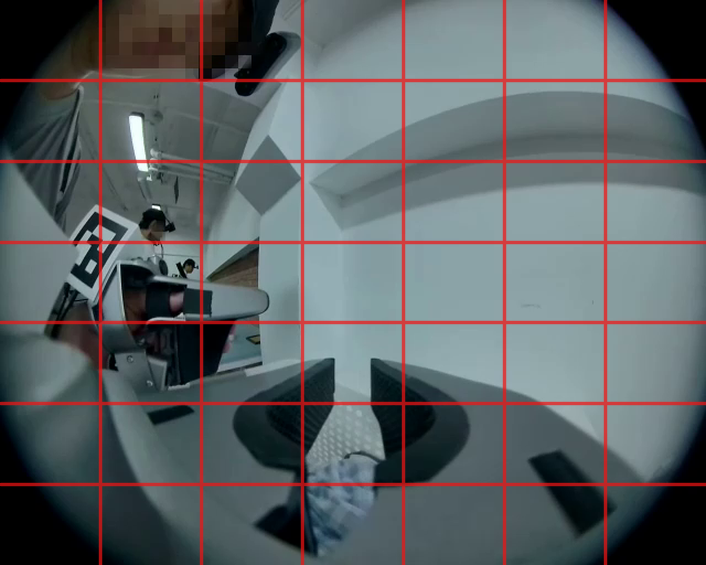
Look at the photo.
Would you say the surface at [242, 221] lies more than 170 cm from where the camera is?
No.
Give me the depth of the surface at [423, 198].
Approximately 43.2 cm.
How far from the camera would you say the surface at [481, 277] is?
Close to 34.2 cm.
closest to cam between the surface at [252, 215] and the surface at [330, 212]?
The surface at [330, 212] is the nearer one.
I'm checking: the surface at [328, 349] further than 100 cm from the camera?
No.
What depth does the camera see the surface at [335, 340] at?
58.9 cm, roughly.
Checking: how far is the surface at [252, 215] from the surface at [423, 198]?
Close to 116.2 cm.
